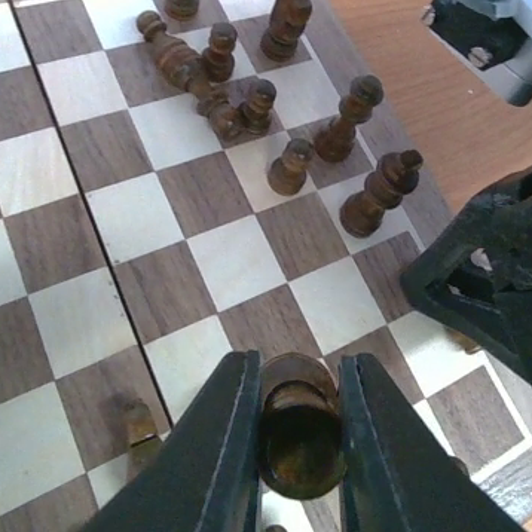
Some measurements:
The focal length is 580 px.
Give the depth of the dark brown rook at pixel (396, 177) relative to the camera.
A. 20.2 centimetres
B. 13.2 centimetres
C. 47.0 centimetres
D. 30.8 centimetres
A
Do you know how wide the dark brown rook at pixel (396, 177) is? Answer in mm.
16 millimetres
